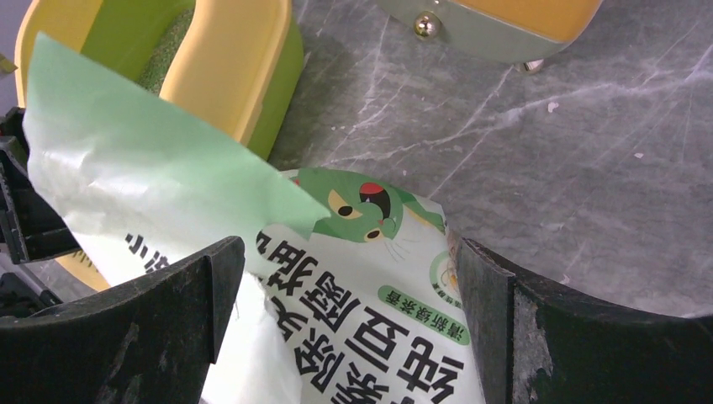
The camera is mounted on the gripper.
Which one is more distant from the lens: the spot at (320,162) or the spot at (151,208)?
spot at (320,162)
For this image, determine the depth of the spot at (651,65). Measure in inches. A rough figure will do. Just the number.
12
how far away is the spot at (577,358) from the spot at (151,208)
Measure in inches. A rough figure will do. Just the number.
7
